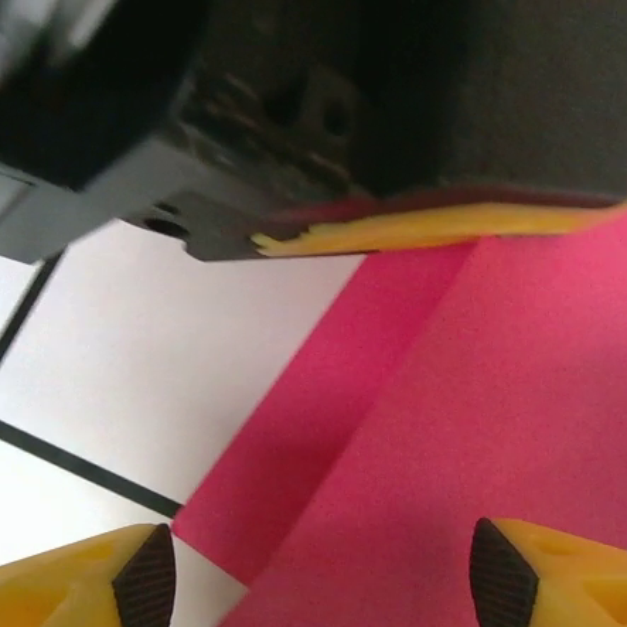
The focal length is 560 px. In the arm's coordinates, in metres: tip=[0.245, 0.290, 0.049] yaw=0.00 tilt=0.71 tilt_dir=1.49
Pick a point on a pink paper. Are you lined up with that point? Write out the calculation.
Pink paper: pixel (256, 491)
Spot straight below the gripper: (311, 534)
Error right in the picture ≈ -0.012 m
Error up in the picture ≈ 0.010 m
Picture right, in the arm's axes = (cos(yaw), sin(yaw)) = (cos(0.00), sin(0.00)) = (1.000, 0.000)
Picture up, in the arm's axes = (-sin(yaw), cos(yaw)) = (0.000, 1.000)
Move = error right · picture right + error up · picture up = -0.012 · (1.000, 0.000) + 0.010 · (0.000, 1.000) = (-0.012, 0.010) m
Goal = tip + move = (0.245, 0.290) + (-0.012, 0.010) = (0.233, 0.300) m
Distance to move = √((-0.012)² + 0.010²) = 0.016 m
Lined up (within 0.02 m)? 0.016 < 0.02, so yes
